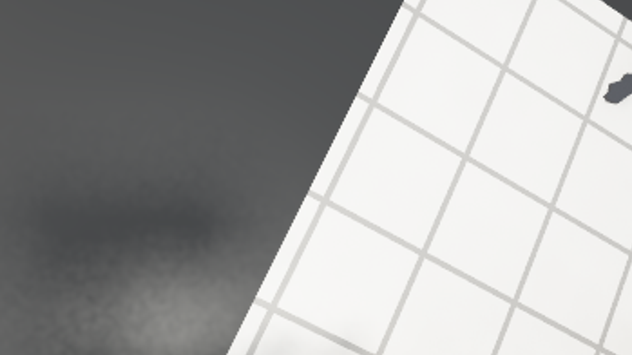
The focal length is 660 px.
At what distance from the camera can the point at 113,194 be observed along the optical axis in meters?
0.19

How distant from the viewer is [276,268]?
0.20 meters

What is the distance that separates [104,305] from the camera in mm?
184

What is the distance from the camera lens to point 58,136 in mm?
189

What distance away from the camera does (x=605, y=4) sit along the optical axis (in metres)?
0.24

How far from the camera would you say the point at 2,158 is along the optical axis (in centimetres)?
18.5

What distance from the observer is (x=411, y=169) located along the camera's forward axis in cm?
21.2

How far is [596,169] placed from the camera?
22.9 centimetres

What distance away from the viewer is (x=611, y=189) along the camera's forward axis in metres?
0.23
